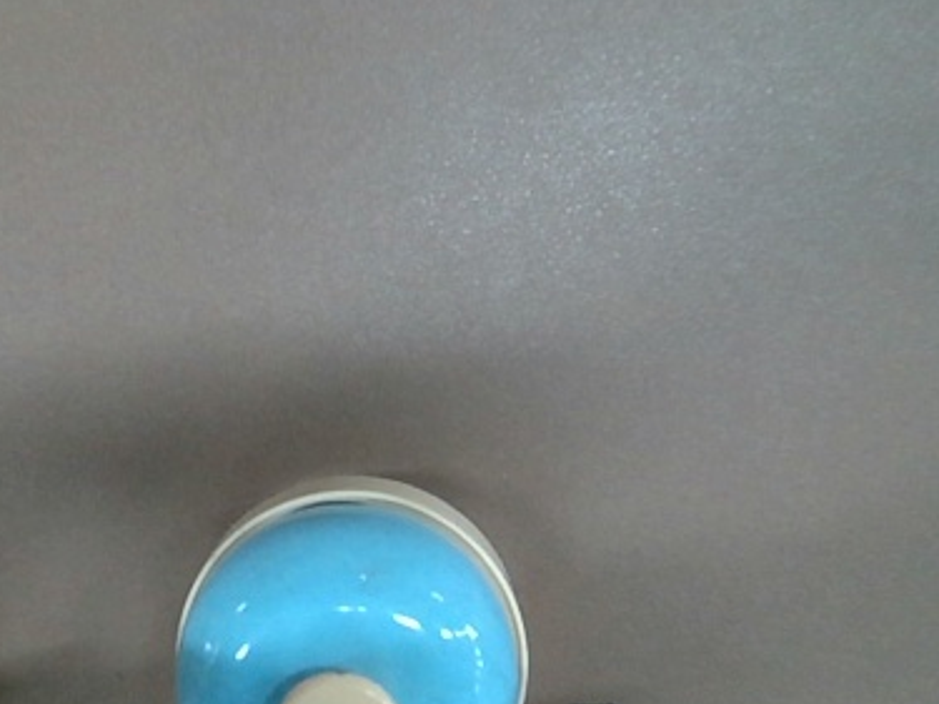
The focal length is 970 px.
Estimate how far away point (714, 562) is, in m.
0.181
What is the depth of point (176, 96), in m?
0.179
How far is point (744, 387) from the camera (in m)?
0.178
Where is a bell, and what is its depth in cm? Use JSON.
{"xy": [349, 702], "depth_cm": 14.6}
